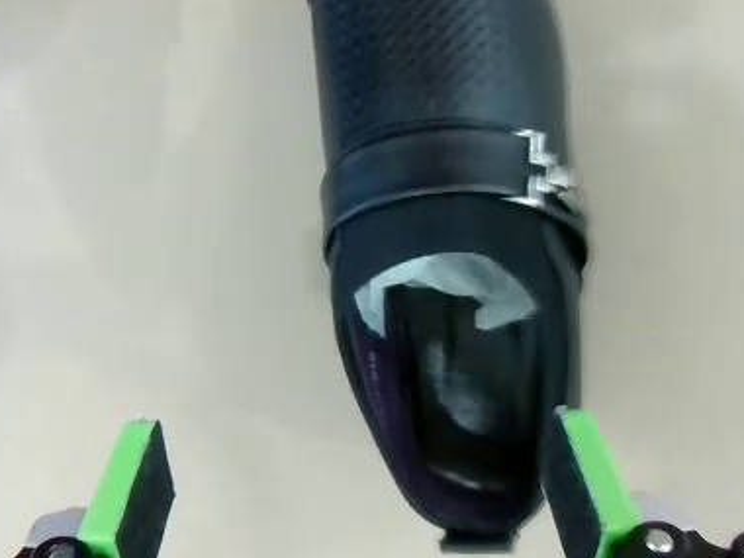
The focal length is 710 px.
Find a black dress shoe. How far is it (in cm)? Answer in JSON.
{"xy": [455, 224], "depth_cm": 19.4}
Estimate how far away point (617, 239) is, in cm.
27.4
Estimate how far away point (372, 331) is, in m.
0.212
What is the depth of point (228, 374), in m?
0.327
